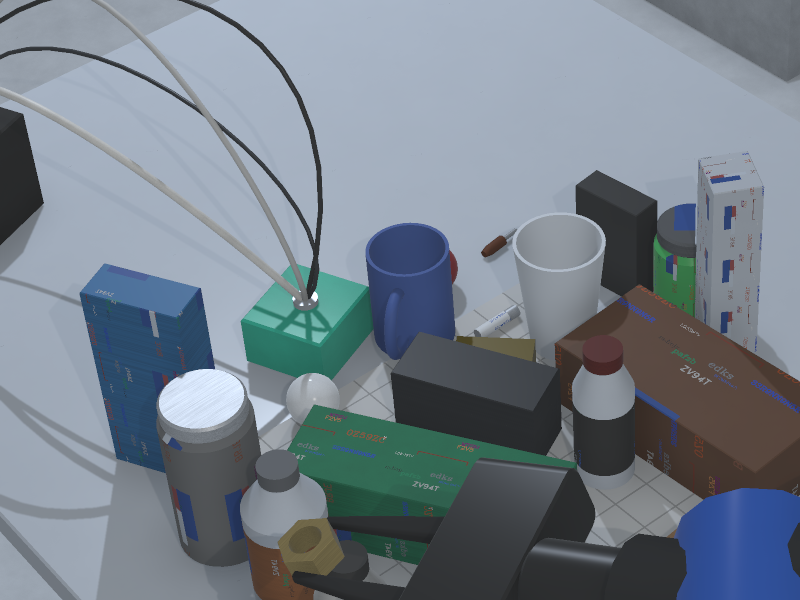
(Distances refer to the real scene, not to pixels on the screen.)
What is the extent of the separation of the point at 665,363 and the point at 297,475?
322 mm

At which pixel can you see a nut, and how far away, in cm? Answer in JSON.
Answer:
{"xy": [307, 539], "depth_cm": 126.7}

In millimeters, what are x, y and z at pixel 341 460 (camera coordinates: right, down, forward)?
(-43, 119, 1605)

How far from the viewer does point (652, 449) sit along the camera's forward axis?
1664 mm

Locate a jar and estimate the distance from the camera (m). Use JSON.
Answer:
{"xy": [208, 461], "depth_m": 1.549}

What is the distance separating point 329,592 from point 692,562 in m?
0.23

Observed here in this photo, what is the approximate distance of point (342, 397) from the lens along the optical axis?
69.28 inches

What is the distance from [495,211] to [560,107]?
0.539 feet

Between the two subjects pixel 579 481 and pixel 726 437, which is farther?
pixel 726 437

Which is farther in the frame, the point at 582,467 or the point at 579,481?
the point at 582,467

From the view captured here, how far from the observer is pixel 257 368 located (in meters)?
1.79

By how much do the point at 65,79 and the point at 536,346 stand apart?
24.50 inches

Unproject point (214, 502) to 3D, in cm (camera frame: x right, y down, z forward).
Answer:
(-13.5, 14.8, 157.7)

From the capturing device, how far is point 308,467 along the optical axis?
5.257 feet

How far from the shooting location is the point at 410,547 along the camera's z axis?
1.60 metres

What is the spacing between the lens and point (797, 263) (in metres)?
1.84

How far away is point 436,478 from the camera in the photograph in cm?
158.4

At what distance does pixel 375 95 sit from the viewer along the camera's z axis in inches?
81.63

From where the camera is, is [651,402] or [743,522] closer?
[743,522]
